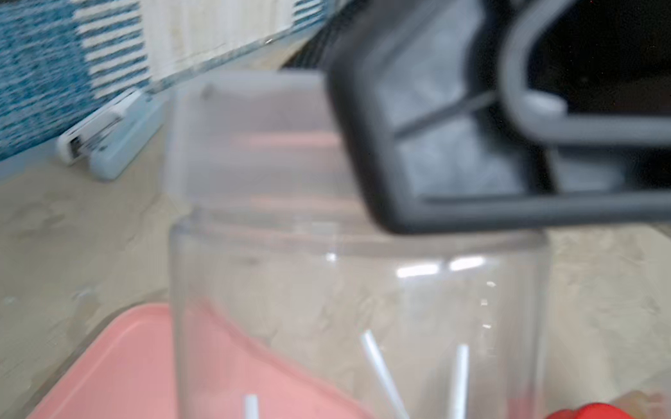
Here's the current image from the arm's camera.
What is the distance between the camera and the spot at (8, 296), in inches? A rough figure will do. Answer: 13
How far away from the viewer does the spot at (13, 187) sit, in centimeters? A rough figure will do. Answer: 39
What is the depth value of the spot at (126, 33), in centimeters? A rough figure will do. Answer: 48
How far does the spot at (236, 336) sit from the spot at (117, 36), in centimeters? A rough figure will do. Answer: 49
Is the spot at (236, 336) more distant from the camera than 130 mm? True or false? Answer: False.
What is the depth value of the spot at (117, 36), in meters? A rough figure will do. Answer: 0.47
